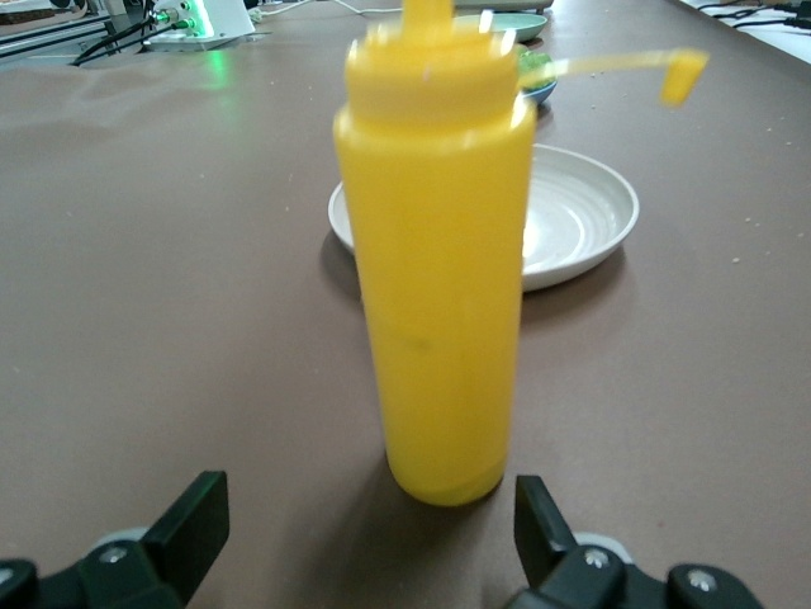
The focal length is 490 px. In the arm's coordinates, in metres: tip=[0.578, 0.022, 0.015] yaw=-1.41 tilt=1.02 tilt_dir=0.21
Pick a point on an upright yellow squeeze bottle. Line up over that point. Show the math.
Upright yellow squeeze bottle: pixel (435, 267)
Where the gripper would land: (383, 519)
Offset right in the picture ≈ 0.024 m
Offset up in the picture ≈ 0.003 m
Picture right, in the arm's axes = (cos(yaw), sin(yaw)) = (cos(-1.41), sin(-1.41)) = (0.160, -0.987)
Picture up, in the arm's axes = (-sin(yaw), cos(yaw)) = (0.987, 0.160)
Move = offset right * picture right + offset up * picture up = 0.024 * (0.160, -0.987) + 0.003 * (0.987, 0.160) = (0.007, -0.023) m
Goal = tip + move = (0.578, 0.022) + (0.007, -0.023) = (0.585, -0.001) m
Length of the move = sqrt(0.007^2 + (-0.023)^2) = 0.024 m
Lined up already (within 0.02 m)? 0.024 >= 0.02, so no
